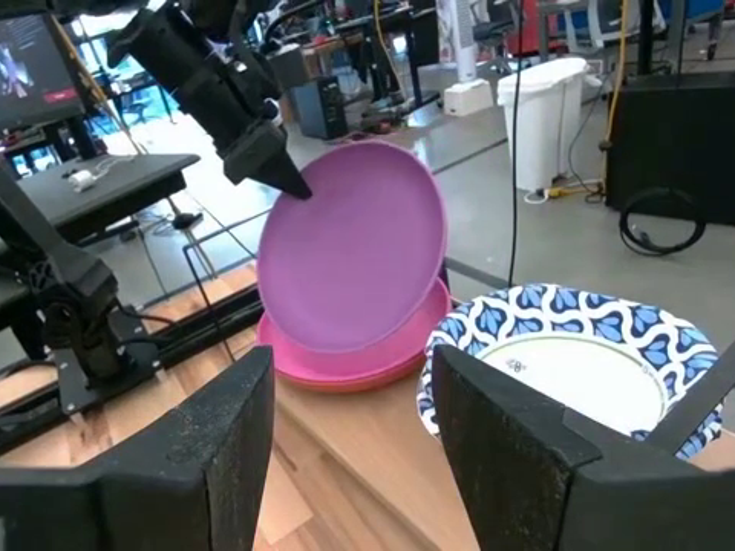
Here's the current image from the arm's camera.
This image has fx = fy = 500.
- Tell me the along-axis distance from the gripper's tips to the pink plate seen at column 351, row 253. Answer in m. Number only.
= 0.346
- How far does the TCP still need to travel forward to reach the level of the blue-and-white plate seen at column 599, row 349? Answer in m. Number only.
= 0.249
- Is the gripper more to the left than the blue-and-white plate seen at column 599, row 349 is? Return a boolean.
= true
- Verify: TCP axis passes within 0.05 metres of the pink plate seen at column 351, row 253. Return a boolean.
= false
